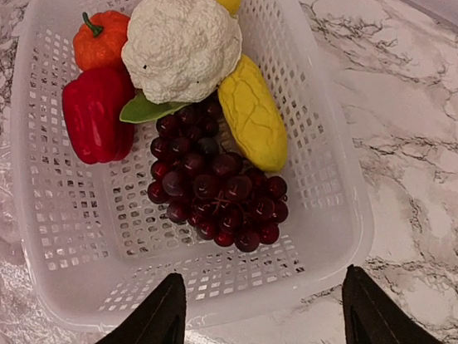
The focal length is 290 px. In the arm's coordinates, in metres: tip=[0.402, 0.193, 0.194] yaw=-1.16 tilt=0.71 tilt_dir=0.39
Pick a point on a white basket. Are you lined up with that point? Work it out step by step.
White basket: pixel (324, 154)
Spot straight below the gripper: (257, 248)
Error right in the image: about 0.048 m
Error up in the image: about 0.068 m
Image right, in the arm's axes = (cos(yaw), sin(yaw)) = (cos(-1.16), sin(-1.16)) = (0.399, -0.917)
Image up, in the arm's axes = (-sin(yaw), cos(yaw)) = (0.917, 0.399)
Move = error right * image right + error up * image up = 0.048 * (0.399, -0.917) + 0.068 * (0.917, 0.399) = (0.082, -0.017) m
Target = tip + move = (0.402, 0.193) + (0.082, -0.017) = (0.484, 0.176) m
Distance to move = sqrt(0.082^2 + (-0.017)^2) = 0.084 m
Lined up (within 0.02 m)? 0.084 >= 0.02, so no
